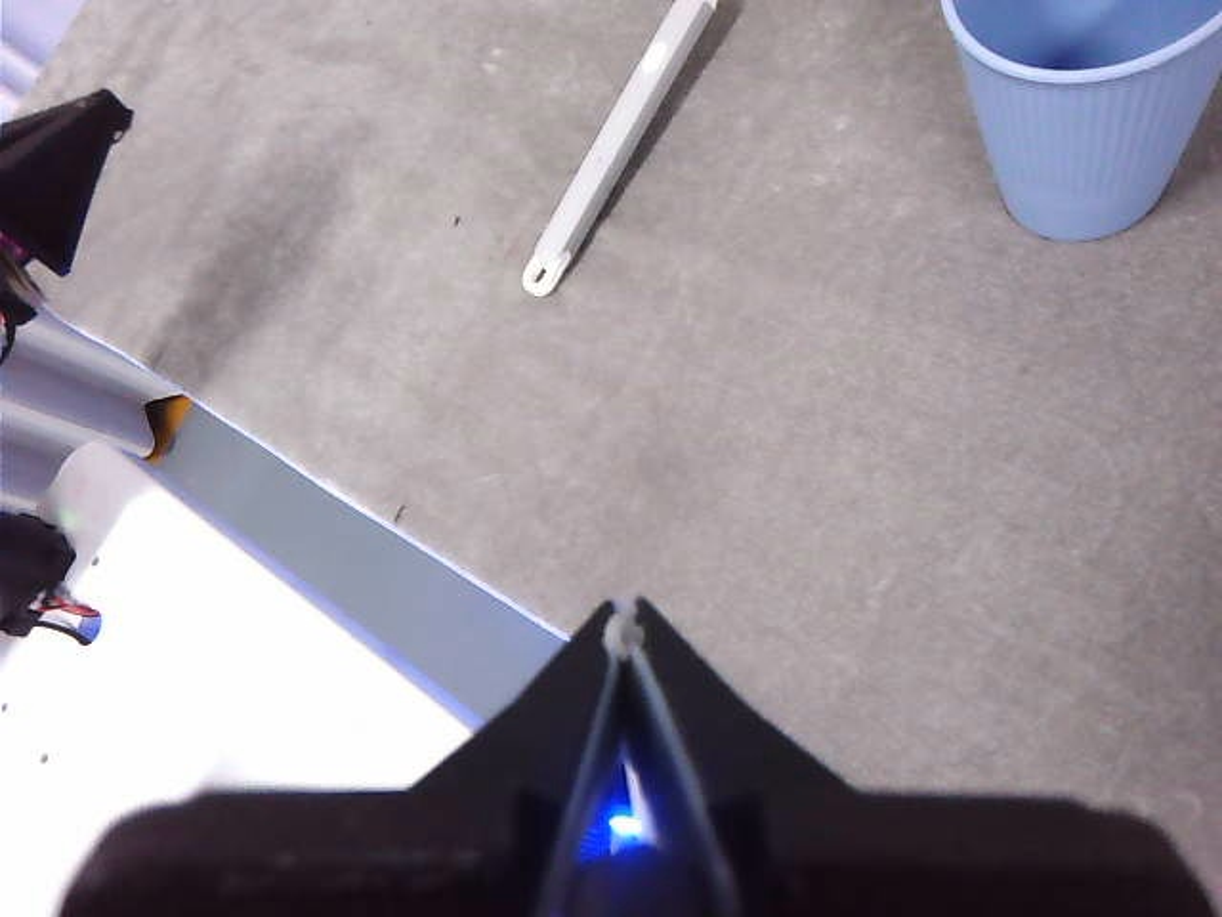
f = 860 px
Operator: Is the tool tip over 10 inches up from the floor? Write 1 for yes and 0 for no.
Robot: 0
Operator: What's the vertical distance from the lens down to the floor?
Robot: 12.6 inches
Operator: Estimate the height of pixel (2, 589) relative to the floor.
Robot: 1.7 inches
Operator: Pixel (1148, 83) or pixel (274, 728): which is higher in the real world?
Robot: pixel (1148, 83)
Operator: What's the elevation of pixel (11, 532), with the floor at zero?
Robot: 1.8 inches
